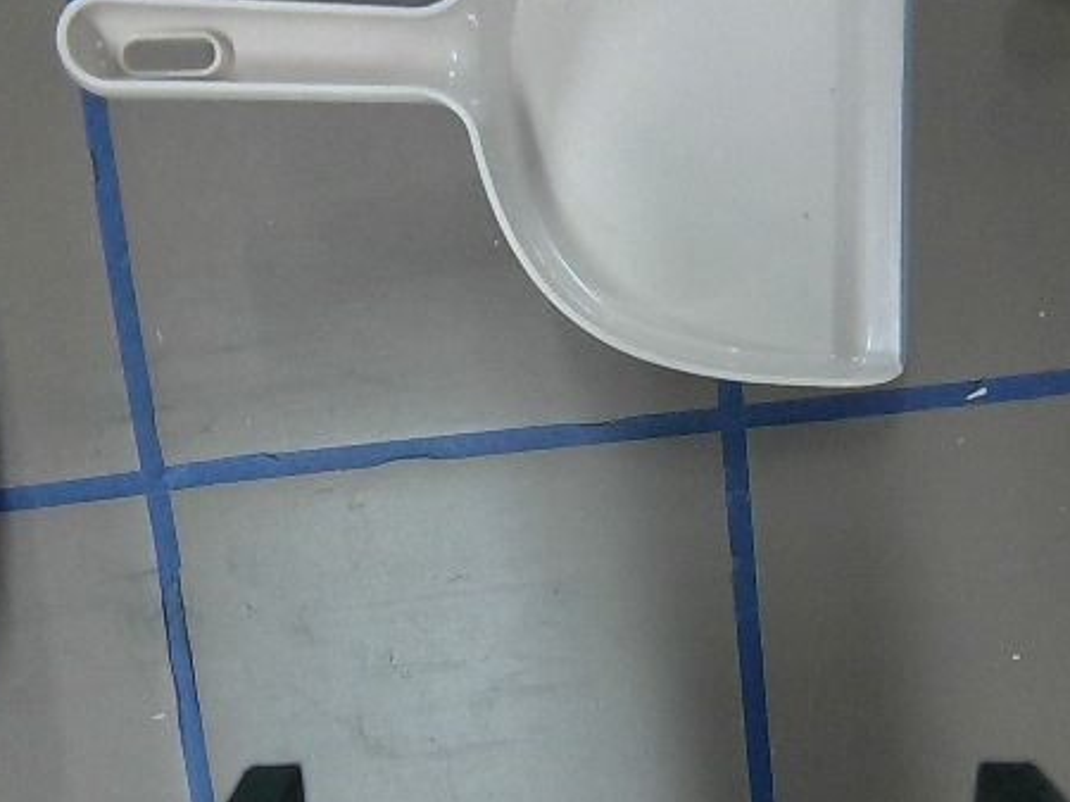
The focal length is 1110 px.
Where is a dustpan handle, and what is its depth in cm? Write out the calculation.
Pixel: (127, 44)
Endpoints: (57, 43), (471, 51)
Span in pixels = √((471 − 57)² + (51 − 43)²) = 414 px
Physical span ≈ 12.9 cm
Depth = focal length × physical span / span in pixels = 1110 × 12.9 / 414 = 34.6 cm
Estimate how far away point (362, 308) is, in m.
0.446
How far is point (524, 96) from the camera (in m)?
0.428
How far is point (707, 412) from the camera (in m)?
0.448
